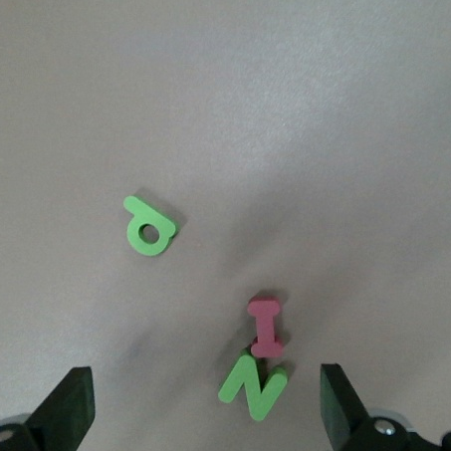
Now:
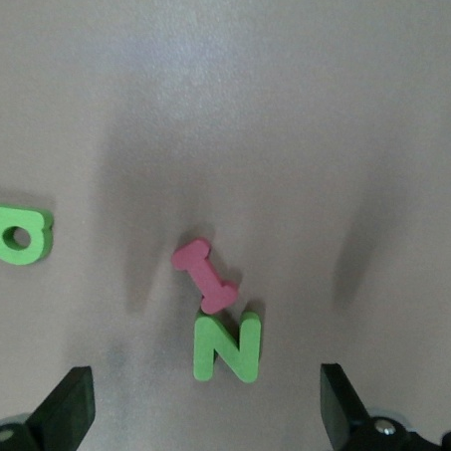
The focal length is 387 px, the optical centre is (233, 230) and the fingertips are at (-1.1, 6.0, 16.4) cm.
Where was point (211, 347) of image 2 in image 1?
[242, 380]
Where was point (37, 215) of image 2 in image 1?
[171, 224]
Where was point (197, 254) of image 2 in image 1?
[269, 310]
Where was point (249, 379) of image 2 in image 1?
[257, 418]
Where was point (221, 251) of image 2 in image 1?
[284, 314]
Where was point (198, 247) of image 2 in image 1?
[273, 306]
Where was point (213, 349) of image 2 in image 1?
[242, 383]
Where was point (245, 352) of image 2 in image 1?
[264, 397]
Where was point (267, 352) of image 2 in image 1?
[280, 406]
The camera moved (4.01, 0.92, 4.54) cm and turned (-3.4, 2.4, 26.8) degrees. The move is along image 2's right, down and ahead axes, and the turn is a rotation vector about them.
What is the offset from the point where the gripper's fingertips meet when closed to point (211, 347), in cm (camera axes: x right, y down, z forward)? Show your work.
Match in image 1: (242, 380)
Lens distortion: small
With the camera's turn undone = (242, 380) rotated by (3.4, -2.4, -26.8) degrees = (286, 339)
Shift in x = 286 − 211 = 75 px
Pixels from centre = 286 − 233 = 53 px
Depth = (focal length × move right − pixels from centre × move ahead) ÷ shift = (387 × 4.01 − 53 × 4.54) ÷ 75 = (1551.87 − 240.62) ÷ 75 = 1311.25 ÷ 75 = 17.5 cm
Right of the camera = (x − centre x) × depth ÷ focal length = (211 − 233) × 17.5 ÷ 387 = -1.0 cm
Down from the camera = (y − centre y) × depth ÷ focal length = (347 − 230) × 17.5 ÷ 387 = 5.3 cm
Offset = (right, down, depth) − fingertips = (-1.0, 5.3, 17.5) − (-1.1, 6.0, 16.4) = (0.1, -0.7, 1.1) cm
If I closed now, would that point be between the fingertips? maybe
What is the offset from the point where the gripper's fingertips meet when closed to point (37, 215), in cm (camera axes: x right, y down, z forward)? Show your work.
Match in image 1: (171, 224)
Lens distortion: small
With the camera's turn undone = (171, 224) rotated by (3.4, -2.4, -26.8) degrees = (154, 234)
Shift in x = 154 − 37 = 117 px
Pixels from centre = 154 − 233 = -79 px
Depth = (focal length × move right − pixels from centre × move ahead) ÷ shift = (387 × 4.01 − (-79) × 4.54) ÷ 117 = (1551.87 − (-358.66)) ÷ 117 = 1910.53 ÷ 117 = 16.3 cm
Right of the camera = (x − centre x) × depth ÷ focal length = (37 − 233) × 16.3 ÷ 387 = -8.3 cm
Down from the camera = (y − centre y) × depth ÷ focal length = (215 − 230) × 16.3 ÷ 387 = -0.6 cm
Offset = (right, down, depth) − fingertips = (-8.3, -0.6, 16.3) − (-1.1, 6.0, 16.4) = (-7.2, -6.6, -0.1) cm
If I closed now, would that point be between the fingertips? no
